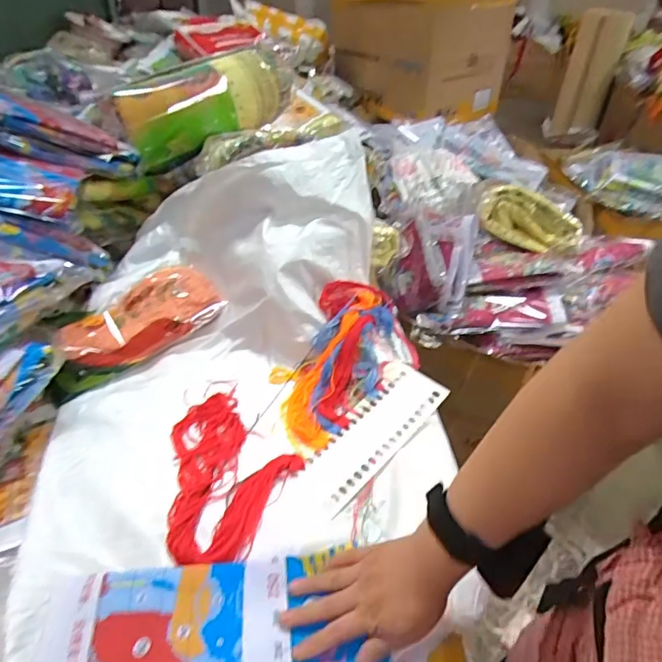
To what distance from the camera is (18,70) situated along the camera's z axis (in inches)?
53.35

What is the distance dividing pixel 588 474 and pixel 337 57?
194.0cm

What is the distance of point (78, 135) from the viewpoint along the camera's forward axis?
2.321ft

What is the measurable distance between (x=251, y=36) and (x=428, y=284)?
1080 millimetres

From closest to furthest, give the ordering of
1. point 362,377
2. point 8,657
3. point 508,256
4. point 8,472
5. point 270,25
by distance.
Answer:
point 8,657, point 8,472, point 362,377, point 508,256, point 270,25

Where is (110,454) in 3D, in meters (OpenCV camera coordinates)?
(-0.261, 0.147, 0.563)

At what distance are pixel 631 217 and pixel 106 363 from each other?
5.676 feet

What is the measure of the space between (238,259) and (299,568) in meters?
0.447

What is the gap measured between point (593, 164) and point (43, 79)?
6.276ft

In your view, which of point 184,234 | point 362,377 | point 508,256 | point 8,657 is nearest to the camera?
point 8,657

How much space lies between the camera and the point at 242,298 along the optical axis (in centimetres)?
72.9

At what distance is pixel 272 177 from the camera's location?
70.5cm

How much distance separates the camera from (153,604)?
0.455 metres

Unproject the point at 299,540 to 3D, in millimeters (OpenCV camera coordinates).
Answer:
(-35, 230, 523)

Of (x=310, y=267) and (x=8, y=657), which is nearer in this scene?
(x=8, y=657)

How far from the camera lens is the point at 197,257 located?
792 mm

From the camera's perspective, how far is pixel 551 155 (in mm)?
2088

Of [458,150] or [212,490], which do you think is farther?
[458,150]

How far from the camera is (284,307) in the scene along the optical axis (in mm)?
703

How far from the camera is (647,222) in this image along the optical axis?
163.6cm

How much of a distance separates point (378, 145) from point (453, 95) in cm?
47.6

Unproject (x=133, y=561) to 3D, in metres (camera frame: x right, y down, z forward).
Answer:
(-0.204, 0.237, 0.490)

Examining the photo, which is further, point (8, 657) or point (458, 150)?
point (458, 150)
